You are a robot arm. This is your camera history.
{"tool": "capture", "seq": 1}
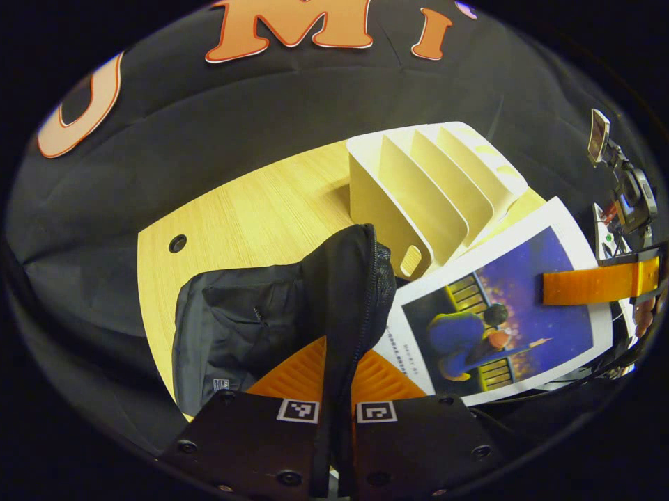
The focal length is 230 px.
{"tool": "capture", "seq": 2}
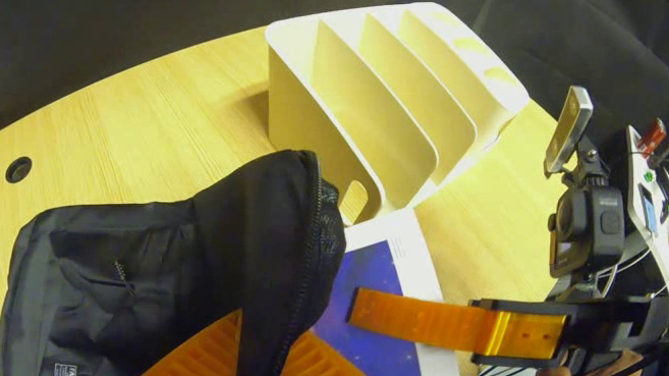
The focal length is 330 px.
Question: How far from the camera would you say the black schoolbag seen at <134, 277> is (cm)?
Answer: 24.8

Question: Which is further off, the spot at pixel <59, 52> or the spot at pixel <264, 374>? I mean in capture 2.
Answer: spot at pixel <59, 52>

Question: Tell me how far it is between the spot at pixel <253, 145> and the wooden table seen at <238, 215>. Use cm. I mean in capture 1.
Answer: 19.2

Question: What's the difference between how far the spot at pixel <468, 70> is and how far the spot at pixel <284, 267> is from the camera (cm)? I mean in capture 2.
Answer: 28.6

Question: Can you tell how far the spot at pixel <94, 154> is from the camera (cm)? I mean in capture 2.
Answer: 35.0

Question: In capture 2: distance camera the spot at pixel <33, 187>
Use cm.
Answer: 30.0

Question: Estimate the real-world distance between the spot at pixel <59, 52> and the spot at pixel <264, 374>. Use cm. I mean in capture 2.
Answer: 52.6

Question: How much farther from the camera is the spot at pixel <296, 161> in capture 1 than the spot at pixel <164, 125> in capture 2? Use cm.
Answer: 12.2

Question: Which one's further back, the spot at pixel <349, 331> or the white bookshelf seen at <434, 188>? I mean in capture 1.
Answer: white bookshelf seen at <434, 188>

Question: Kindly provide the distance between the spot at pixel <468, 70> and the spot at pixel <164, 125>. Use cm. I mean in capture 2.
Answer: 43.5

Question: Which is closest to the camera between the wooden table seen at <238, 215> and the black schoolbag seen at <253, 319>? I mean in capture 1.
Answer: black schoolbag

